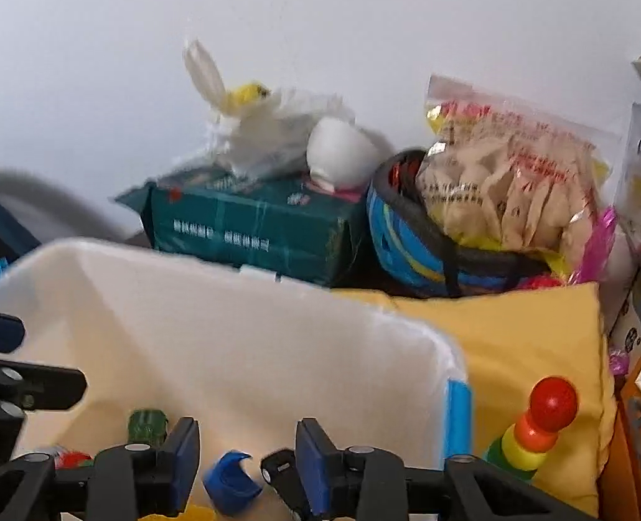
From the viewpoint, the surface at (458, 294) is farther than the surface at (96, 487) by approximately 40.9 cm.
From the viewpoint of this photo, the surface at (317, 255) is 51.5 cm away.
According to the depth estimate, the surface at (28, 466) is 6.9 cm from the camera.
